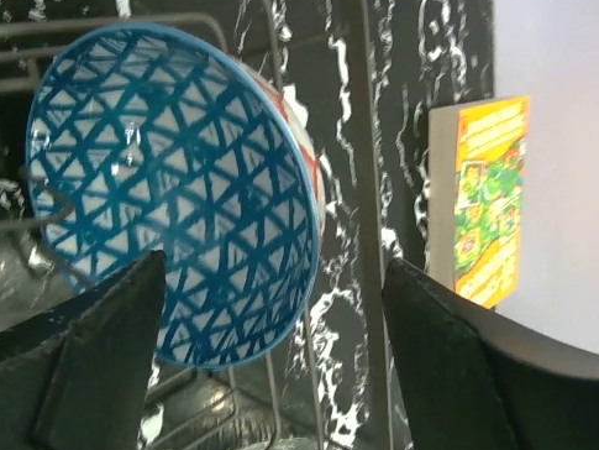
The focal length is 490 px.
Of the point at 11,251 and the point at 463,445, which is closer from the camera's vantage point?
the point at 463,445

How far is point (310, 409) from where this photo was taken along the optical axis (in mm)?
362

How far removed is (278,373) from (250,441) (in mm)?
48

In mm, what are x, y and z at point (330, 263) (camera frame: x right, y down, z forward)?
(22, 27, 347)

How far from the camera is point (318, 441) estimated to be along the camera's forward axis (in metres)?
0.376

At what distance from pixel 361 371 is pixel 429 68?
249mm

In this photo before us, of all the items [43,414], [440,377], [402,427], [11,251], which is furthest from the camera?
[402,427]

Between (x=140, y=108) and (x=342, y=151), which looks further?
(x=342, y=151)

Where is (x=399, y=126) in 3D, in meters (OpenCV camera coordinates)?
(0.076, -0.076, 0.372)

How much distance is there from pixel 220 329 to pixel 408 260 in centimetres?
27.8

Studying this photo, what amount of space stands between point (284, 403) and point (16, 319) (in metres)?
0.193

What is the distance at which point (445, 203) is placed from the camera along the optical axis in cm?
40.6

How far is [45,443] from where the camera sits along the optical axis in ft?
0.243

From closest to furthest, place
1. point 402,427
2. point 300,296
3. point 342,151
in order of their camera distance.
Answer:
point 300,296
point 342,151
point 402,427

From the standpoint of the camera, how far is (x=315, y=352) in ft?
1.162

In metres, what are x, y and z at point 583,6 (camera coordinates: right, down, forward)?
(0.243, -0.186, 0.413)

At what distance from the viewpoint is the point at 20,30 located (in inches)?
7.41

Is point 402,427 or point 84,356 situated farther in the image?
point 402,427

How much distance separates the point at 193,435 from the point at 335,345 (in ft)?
0.405

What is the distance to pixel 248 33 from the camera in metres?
0.264

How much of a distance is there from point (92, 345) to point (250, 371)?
0.763 feet

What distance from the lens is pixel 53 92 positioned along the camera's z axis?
157 mm

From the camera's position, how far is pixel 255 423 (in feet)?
1.068
